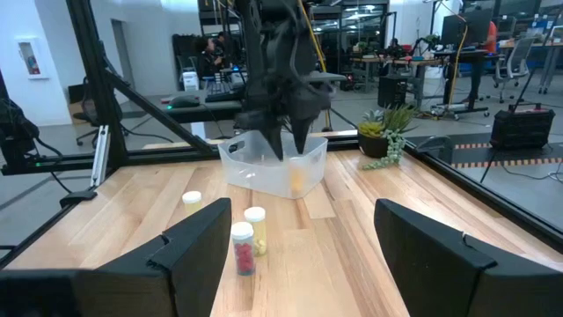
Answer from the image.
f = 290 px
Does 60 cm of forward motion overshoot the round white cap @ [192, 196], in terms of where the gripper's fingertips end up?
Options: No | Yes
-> Yes
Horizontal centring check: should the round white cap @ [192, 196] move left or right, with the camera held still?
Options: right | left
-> right
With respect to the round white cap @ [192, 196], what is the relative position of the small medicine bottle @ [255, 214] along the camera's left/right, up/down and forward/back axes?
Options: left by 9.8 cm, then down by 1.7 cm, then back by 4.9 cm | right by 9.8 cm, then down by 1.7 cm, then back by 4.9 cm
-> right by 9.8 cm, then down by 1.7 cm, then back by 4.9 cm
